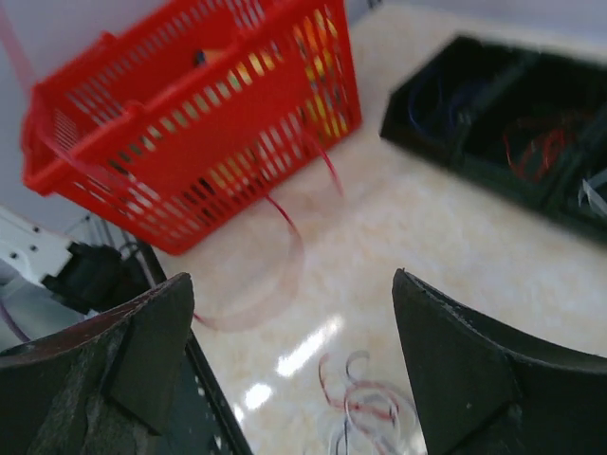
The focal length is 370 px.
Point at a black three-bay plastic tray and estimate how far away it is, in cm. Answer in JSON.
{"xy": [510, 118], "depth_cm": 48.2}
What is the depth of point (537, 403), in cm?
6.1
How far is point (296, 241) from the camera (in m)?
0.532
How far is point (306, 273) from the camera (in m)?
0.494
